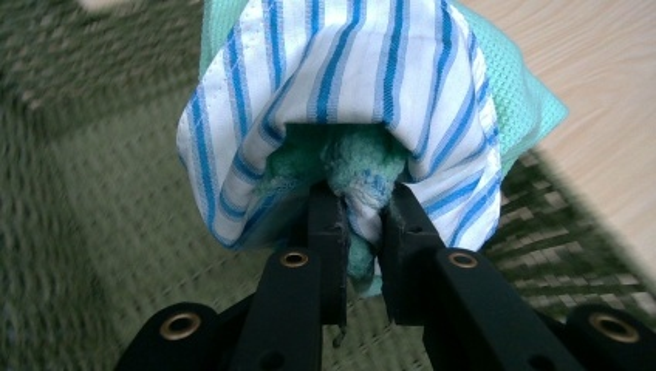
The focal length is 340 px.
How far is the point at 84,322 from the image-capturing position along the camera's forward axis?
0.20 m

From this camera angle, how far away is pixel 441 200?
99 mm

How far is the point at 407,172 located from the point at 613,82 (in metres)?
0.38

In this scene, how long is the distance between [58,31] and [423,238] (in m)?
0.30

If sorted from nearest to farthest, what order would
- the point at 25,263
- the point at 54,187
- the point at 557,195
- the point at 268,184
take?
the point at 268,184 < the point at 557,195 < the point at 25,263 < the point at 54,187

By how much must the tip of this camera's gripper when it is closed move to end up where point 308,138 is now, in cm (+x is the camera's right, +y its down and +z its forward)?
(-1.5, -2.1, -1.7)

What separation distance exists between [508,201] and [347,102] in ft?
0.53

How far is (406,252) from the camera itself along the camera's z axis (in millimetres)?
75

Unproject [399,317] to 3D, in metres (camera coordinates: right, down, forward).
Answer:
(0.017, 0.031, 0.079)

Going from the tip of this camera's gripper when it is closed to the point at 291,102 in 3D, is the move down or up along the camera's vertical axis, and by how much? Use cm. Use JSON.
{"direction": "up", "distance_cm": 2.7}

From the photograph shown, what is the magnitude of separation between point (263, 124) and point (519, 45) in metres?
0.37

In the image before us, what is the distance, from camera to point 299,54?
8.8 centimetres

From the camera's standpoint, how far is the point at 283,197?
0.10m

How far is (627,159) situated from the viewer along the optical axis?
0.31m

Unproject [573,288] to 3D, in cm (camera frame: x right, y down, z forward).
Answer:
(13.7, 5.7, 18.6)

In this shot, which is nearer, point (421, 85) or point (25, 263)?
point (421, 85)

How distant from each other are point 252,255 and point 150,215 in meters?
0.09

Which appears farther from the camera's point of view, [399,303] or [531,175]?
[531,175]

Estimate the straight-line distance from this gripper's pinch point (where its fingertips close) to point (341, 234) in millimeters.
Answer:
38

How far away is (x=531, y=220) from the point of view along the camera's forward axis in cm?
18.9

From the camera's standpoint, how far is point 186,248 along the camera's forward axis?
248 millimetres

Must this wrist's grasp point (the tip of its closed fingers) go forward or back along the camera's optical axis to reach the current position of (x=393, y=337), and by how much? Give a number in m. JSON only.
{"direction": "forward", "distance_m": 0.120}

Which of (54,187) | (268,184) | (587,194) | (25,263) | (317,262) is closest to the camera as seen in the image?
(317,262)

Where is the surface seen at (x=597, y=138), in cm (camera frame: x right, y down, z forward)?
(25.3, -4.5, 31.2)

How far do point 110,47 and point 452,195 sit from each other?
0.30m

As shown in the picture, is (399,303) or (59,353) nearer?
(399,303)

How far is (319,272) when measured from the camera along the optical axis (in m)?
0.07
